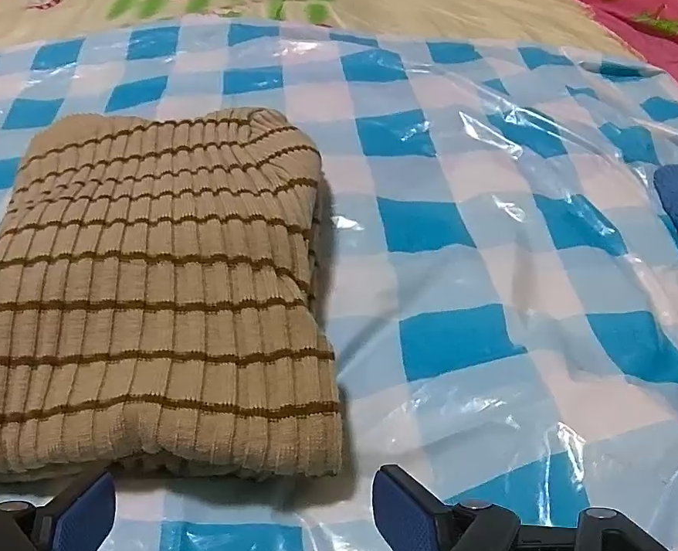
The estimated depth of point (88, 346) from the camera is 8.6 inches.
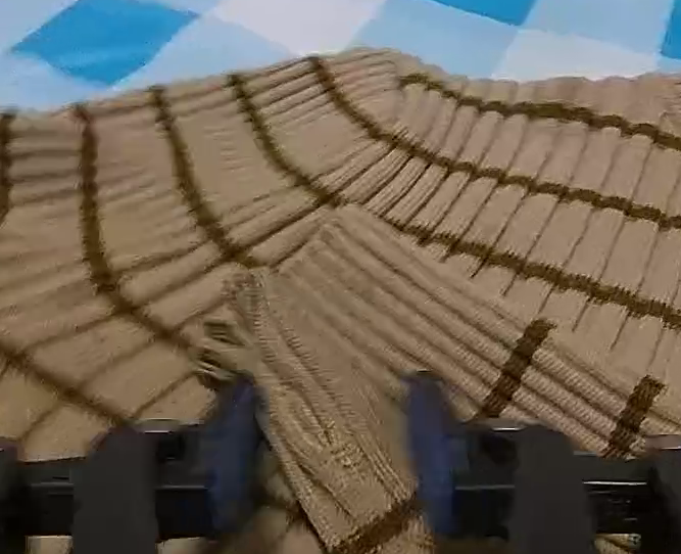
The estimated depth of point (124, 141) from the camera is 8.4 inches.
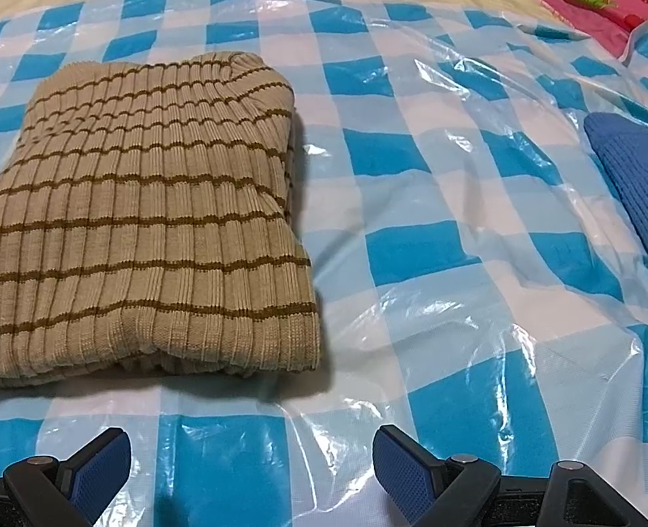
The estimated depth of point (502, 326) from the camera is 7.8 inches.
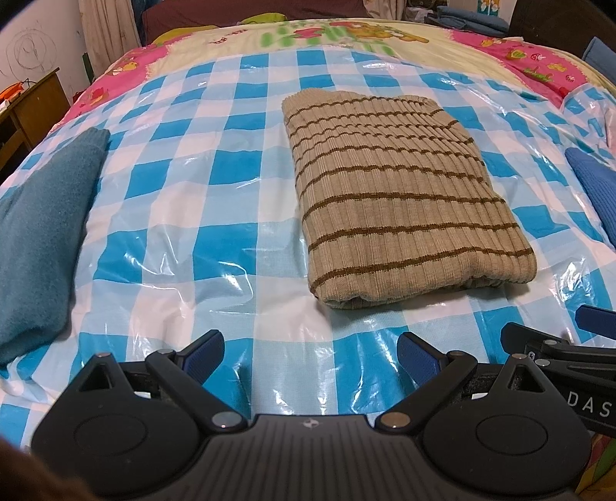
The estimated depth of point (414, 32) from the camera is 28.9 inches.
